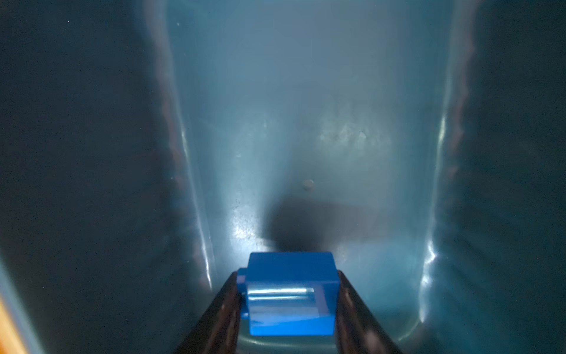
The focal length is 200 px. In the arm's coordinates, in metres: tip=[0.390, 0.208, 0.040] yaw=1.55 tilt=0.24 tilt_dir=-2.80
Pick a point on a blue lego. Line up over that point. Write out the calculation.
Blue lego: pixel (287, 283)
Going straight down, the gripper lands at: (283, 282)
Offset right in the image ≈ 0.003 m
Offset up in the image ≈ 0.010 m
Image right, in the arm's axes = (cos(yaw), sin(yaw)) = (cos(1.55), sin(1.55)) = (0.021, 1.000)
Image up, in the arm's axes = (-sin(yaw), cos(yaw)) = (-1.000, 0.021)
Move = offset right × image right + offset up × image up = 0.003 × (0.021, 1.000) + 0.010 × (-1.000, 0.021) = (-0.010, 0.003) m
Target = tip + move = (0.390, 0.208) + (-0.010, 0.003) = (0.380, 0.211) m
Distance to move = √((-0.010)² + 0.003²) = 0.010 m
Lined up before the move (within 0.02 m)? 0.010 < 0.02, so yes
